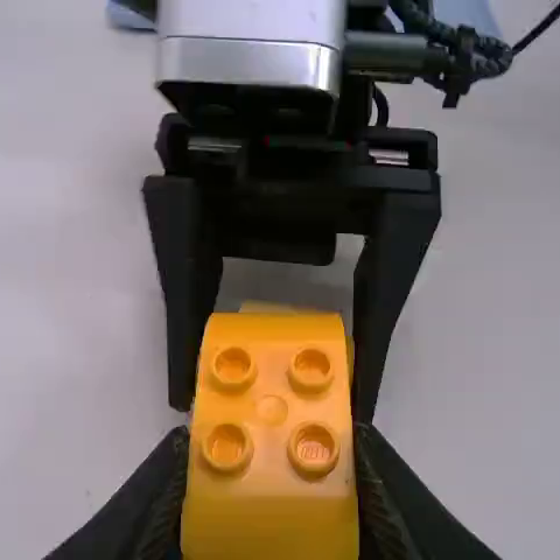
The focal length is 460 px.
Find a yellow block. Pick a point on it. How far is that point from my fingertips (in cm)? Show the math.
Where the fingertips would meet: at (272, 449), depth ≈ 9.5 cm
Yellow block: at (272, 477), depth ≈ 8.3 cm
Ahead = object depth - fingertip depth = 8.3 - 9.5 = -1.2 cm
Right of the fingertips ≈ 0.0 cm
Down from the fingertips ≈ 0.1 cm
Distance = √(ahead² + right² + down²) = √((-1.2)² + 0.0² + 0.1²) = 1.2 cm
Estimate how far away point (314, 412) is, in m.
0.09
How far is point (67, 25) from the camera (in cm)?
44.3
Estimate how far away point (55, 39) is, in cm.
42.0
